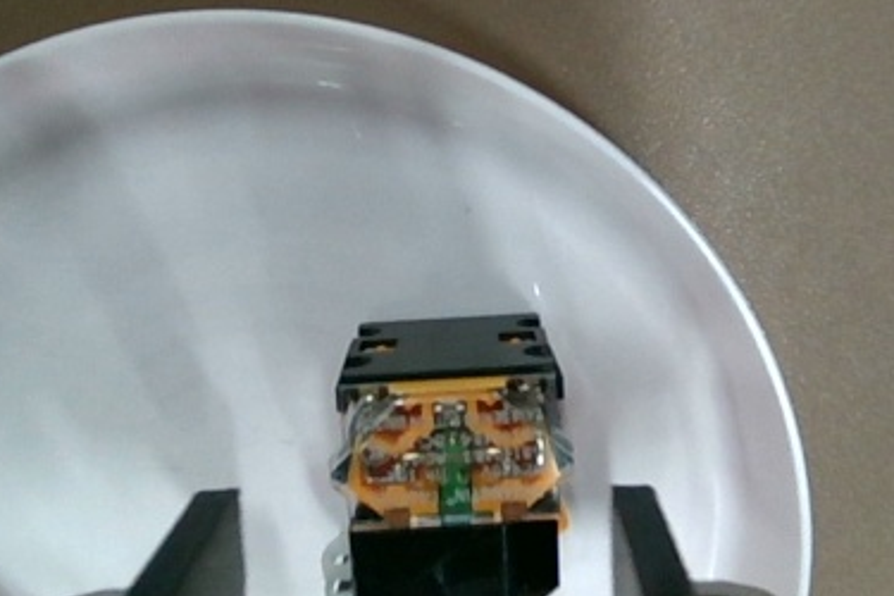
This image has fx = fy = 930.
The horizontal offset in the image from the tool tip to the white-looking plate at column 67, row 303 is 6 cm left.
